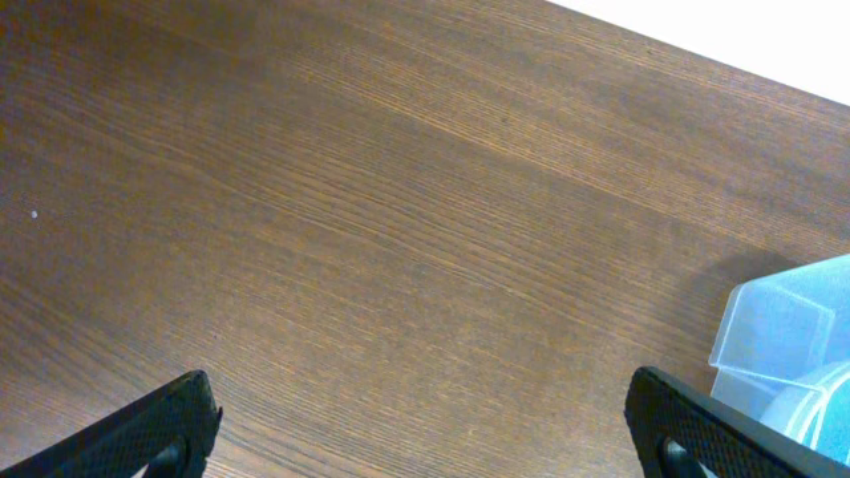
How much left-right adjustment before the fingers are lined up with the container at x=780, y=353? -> Right: 25.3 centimeters
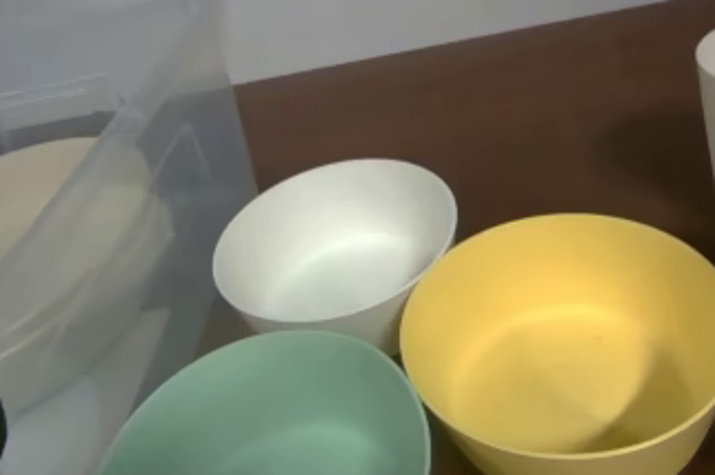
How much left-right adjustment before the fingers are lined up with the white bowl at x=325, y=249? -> Left: 1.4 centimeters
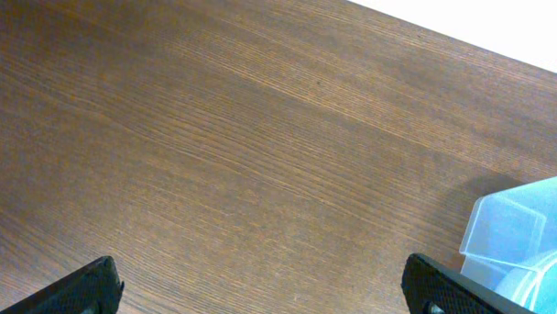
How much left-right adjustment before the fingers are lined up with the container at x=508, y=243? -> Right: 25.3 centimeters
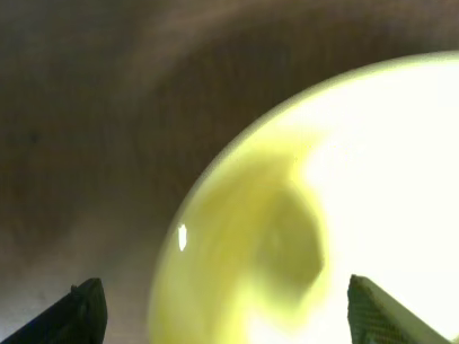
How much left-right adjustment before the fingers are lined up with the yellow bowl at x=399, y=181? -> Right: 5.4 centimeters
